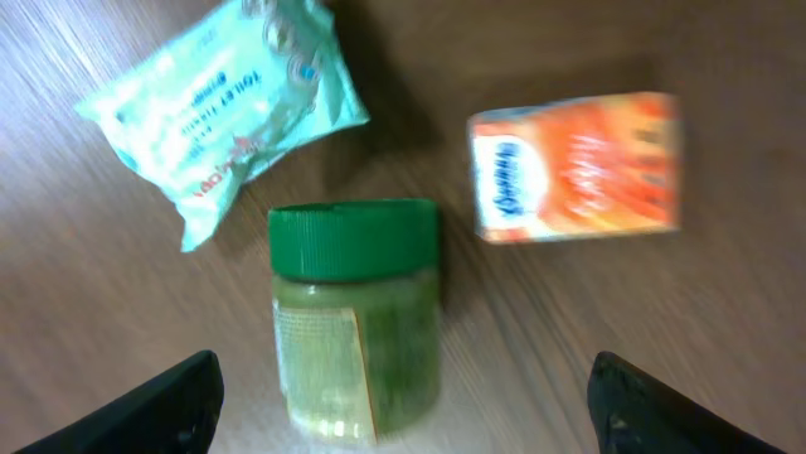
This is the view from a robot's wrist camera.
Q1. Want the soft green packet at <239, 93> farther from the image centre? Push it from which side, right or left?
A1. Right

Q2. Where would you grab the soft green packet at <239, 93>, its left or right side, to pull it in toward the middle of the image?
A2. Right

